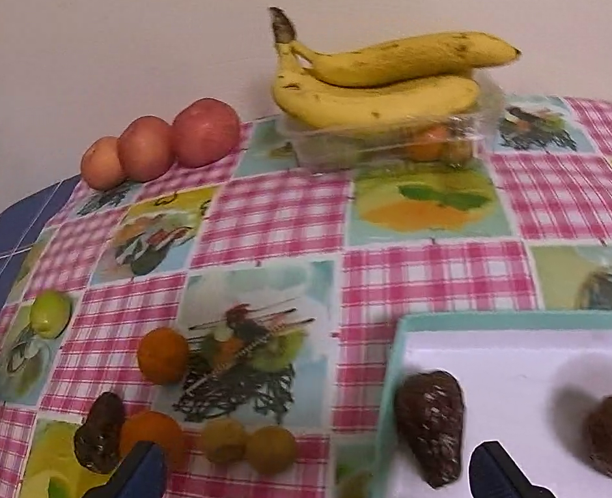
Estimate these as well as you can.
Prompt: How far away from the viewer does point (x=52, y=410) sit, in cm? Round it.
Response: 26

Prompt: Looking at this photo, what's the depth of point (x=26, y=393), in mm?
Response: 278

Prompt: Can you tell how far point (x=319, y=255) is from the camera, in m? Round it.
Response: 0.28

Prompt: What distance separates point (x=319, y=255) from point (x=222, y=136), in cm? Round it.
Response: 21

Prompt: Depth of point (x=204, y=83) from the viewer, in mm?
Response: 473

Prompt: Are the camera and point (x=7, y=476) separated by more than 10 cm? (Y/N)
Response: Y

